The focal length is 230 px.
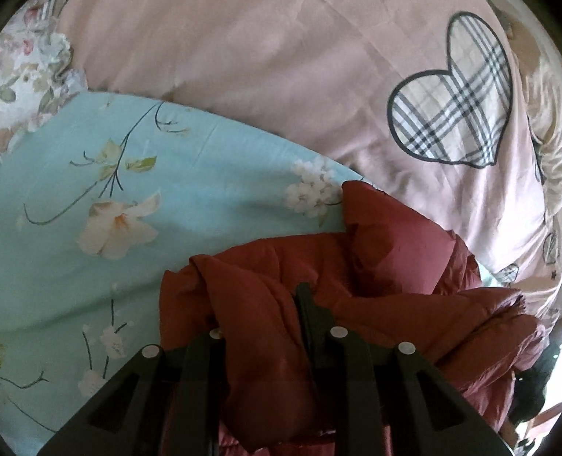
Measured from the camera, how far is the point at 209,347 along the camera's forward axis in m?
0.073

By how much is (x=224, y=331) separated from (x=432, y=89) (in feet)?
0.834

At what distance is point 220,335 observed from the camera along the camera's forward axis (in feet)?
0.271

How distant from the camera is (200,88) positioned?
0.186 m

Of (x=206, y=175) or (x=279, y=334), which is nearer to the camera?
(x=279, y=334)

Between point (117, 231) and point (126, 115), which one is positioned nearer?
point (117, 231)

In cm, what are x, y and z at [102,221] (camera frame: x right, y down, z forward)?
(-14.1, -0.6, 13.8)

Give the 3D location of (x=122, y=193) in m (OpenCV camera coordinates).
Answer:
(-0.130, -0.029, 0.152)

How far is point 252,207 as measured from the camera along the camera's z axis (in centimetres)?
19.2

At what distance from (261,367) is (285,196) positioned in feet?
0.512

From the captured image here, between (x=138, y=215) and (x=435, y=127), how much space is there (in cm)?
29.4

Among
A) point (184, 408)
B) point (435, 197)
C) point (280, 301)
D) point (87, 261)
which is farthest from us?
point (435, 197)

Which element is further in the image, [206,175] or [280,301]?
[206,175]

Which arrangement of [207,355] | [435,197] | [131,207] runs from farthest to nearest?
[435,197] → [131,207] → [207,355]

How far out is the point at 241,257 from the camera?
0.483 ft

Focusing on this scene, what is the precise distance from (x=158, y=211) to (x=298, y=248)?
115 millimetres

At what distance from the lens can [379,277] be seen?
162mm

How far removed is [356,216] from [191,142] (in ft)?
0.546

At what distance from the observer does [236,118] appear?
0.694 feet

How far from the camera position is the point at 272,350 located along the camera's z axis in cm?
7.7

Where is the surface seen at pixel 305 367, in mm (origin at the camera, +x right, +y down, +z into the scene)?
(10, 54, 76)

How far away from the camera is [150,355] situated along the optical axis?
0.064 m

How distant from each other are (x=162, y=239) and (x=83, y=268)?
7.2cm
